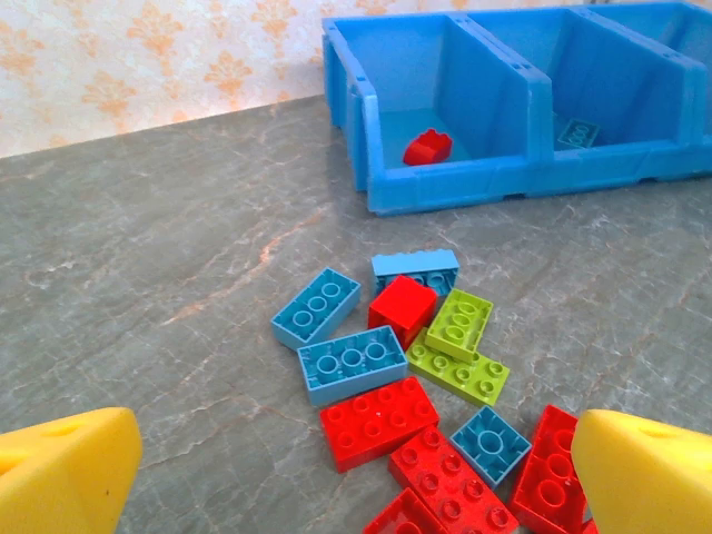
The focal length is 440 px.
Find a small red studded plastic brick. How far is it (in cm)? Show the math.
Location: (372, 423)
Edge pixels: (328, 442), (430, 400)
Size in the image = sqrt((430 - 328)^2 + (442 - 400)^2) = 110 px
True size ≈ 6.3 cm
Distance from the camera = focal length * true size / size in the image = 440 * 6.3 / 110 = 25.2 cm
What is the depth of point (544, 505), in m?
0.216
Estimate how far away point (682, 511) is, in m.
0.065
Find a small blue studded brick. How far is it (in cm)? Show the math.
Location: (319, 308)
Edge pixels: (284, 344), (348, 279)
Size in the image = sqrt((348 - 284)^2 + (344 - 279)^2) = 91 px
True size ≈ 6.7 cm
Distance from the camera = focal length * true size / size in the image = 440 * 6.7 / 91 = 32.4 cm
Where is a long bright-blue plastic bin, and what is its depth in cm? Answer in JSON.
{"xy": [513, 72], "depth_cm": 37.9}
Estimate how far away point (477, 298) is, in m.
0.322
